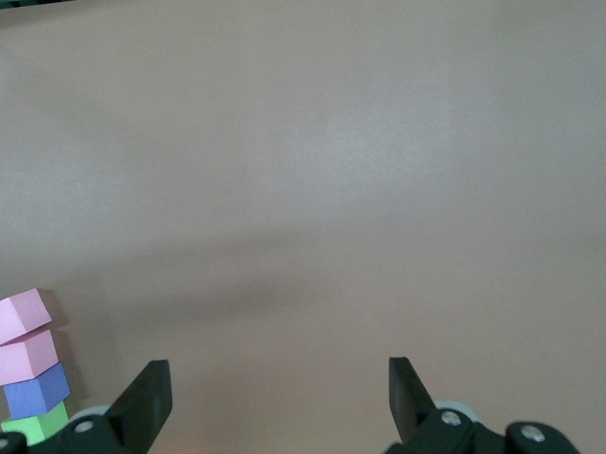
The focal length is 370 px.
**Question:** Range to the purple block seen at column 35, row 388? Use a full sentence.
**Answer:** The distance between the camera and the purple block seen at column 35, row 388 comes out to 594 millimeters.

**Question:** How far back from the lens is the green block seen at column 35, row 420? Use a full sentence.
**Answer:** Relative to the camera, the green block seen at column 35, row 420 sits at a depth of 598 millimeters.

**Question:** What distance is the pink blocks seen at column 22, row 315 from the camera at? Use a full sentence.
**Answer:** The pink blocks seen at column 22, row 315 sit 585 millimeters from the camera.

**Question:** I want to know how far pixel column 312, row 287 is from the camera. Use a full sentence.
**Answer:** The distance between the camera and pixel column 312, row 287 comes out to 630 millimeters.

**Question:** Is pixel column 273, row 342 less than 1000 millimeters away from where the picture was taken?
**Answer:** Yes.

